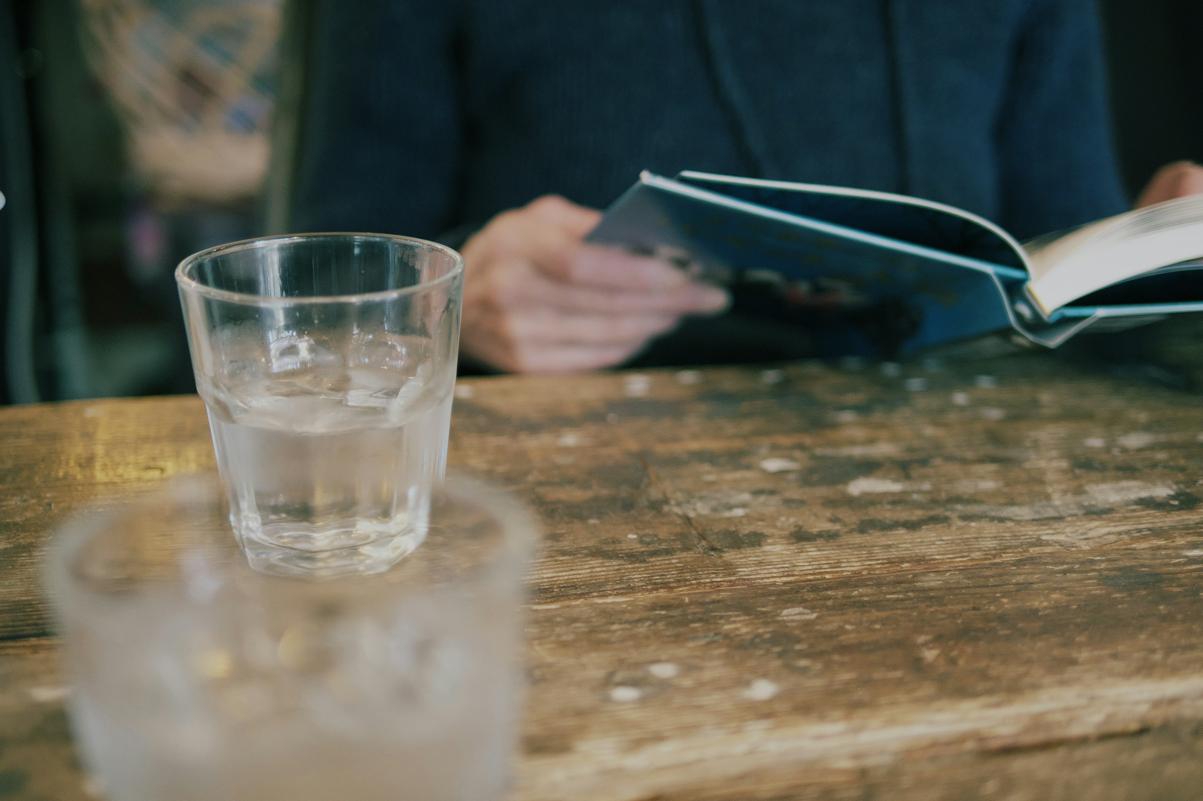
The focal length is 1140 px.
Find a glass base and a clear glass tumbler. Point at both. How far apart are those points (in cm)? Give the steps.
Glass base: at (326, 547), depth ~ 30.3 cm
Clear glass tumbler: at (325, 390), depth ~ 32.0 cm
Offset across the image ~ 4.2 cm
Depth offset = 32.0 - 30.3 = 1.7 cm
Total distance = sqrt(offset across the image**2 + depth offset**2) = sqrt(4.2**2 + 1.7**2) = 4.5 cm
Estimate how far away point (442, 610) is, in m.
0.207
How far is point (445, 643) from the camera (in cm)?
20.8
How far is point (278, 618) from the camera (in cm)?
19.6
